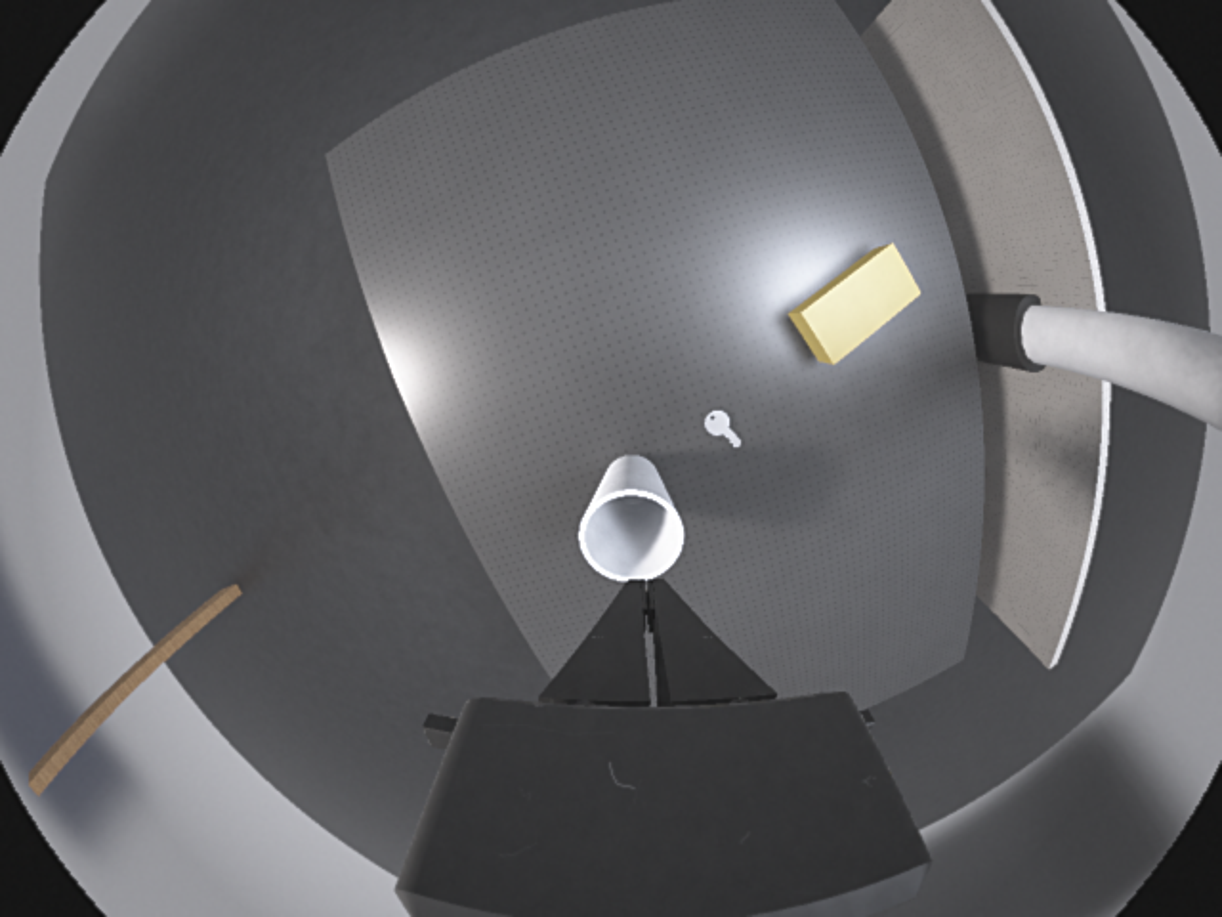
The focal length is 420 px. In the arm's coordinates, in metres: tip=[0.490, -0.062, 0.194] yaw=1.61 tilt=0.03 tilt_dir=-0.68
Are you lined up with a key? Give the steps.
Key: pixel (720, 426)
Where the gripper would land: (639, 443)
Offset right in the picture ≈ 0.071 m
Offset up in the picture ≈ 0.018 m
Picture right, in the arm's axes = (cos(yaw), sin(yaw)) = (cos(1.61), sin(1.61)) = (-0.039, 0.999)
Picture up, in the arm's axes = (-sin(yaw), cos(yaw)) = (-0.999, -0.039)
Move = offset right × picture right + offset up × picture up = 0.071 × (-0.039, 0.999) + 0.018 × (-0.999, -0.039) = (-0.021, 0.070) m
Goal = tip + move = (0.490, -0.062) + (-0.021, 0.070) = (0.469, 0.008) m
Distance to move = √((-0.021)² + 0.070²) = 0.073 m
Lined up (within 0.02 m)? 0.073 ≥ 0.02, so no
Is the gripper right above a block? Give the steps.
Block: pixel (854, 304)
Where the gripper would land: (639, 443)
Offset right in the picture ≈ 0.175 m
Offset up in the picture ≈ 0.132 m
Picture right, in the arm's axes = (cos(yaw), sin(yaw)) = (cos(1.61), sin(1.61)) = (-0.039, 0.999)
Picture up, in the arm's axes = (-sin(yaw), cos(yaw)) = (-0.999, -0.039)
Move = offset right × picture right + offset up × picture up = 0.175 × (-0.039, 0.999) + 0.132 × (-0.999, -0.039) = (-0.139, 0.170) m
Goal = tip + move = (0.490, -0.062) + (-0.139, 0.170) = (0.351, 0.108) m
Distance to move = √((-0.139)² + 0.170²) = 0.220 m
Lined up (within 0.02 m)? 0.220 ≥ 0.02, so no
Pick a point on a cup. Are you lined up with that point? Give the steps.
Cup: pixel (631, 522)
Where the gripper would land: (639, 443)
Offset right in the picture ≈ -0.006 m
Offset up in the picture ≈ -0.058 m
Picture right, in the arm's axes = (cos(yaw), sin(yaw)) = (cos(1.61), sin(1.61)) = (-0.039, 0.999)
Picture up, in the arm's axes = (-sin(yaw), cos(yaw)) = (-0.999, -0.039)
Move = offset right × picture right + offset up × picture up = -0.006 × (-0.039, 0.999) + (-0.058) × (-0.999, -0.039) = (0.058, -0.004) m
Goal = tip + move = (0.490, -0.062) + (0.058, -0.004) = (0.548, -0.066) m
Distance to move = √(0.058² + (-0.004)²) = 0.058 m
Lined up (within 0.02 m)? 0.058 ≥ 0.02, so no
